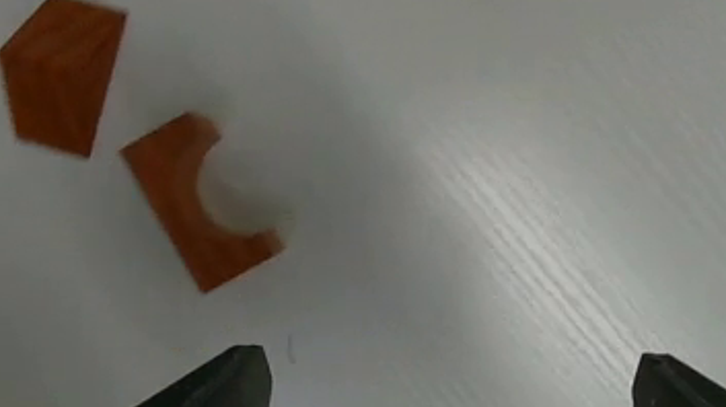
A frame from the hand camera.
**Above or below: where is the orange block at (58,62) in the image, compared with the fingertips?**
In the image, the orange block at (58,62) is above the fingertips.

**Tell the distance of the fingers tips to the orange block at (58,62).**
From the end effector fingertips to the orange block at (58,62) it is 213mm.

